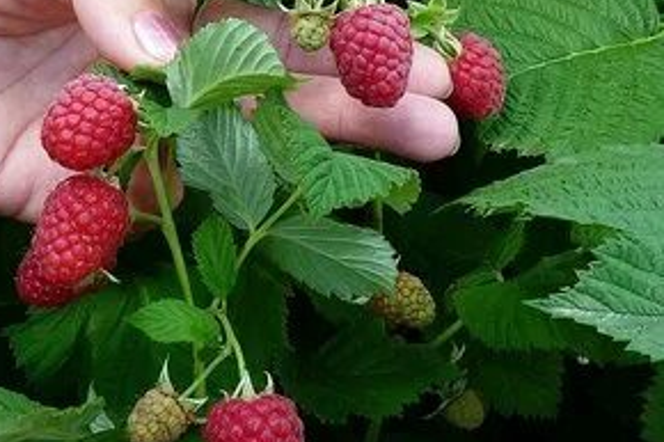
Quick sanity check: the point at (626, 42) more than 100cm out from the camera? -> No.
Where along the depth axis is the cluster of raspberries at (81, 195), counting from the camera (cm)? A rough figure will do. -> 50cm.
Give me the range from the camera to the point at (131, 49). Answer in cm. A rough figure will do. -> 52cm.
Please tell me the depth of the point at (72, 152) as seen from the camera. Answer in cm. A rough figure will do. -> 49cm.
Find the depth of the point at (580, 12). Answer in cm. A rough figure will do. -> 59cm.
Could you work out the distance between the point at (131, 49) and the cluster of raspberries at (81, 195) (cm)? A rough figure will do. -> 4cm.
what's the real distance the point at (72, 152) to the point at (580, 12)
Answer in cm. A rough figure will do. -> 17cm.
